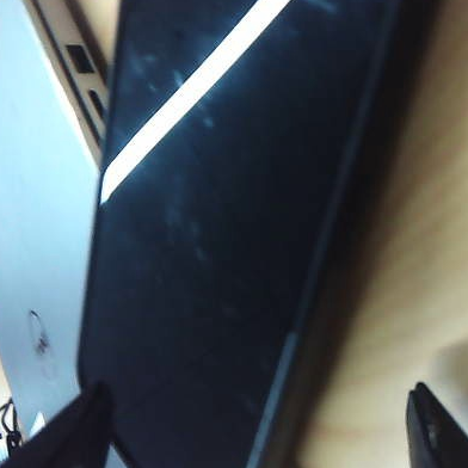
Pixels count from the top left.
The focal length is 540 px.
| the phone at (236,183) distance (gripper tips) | 4 centimetres |
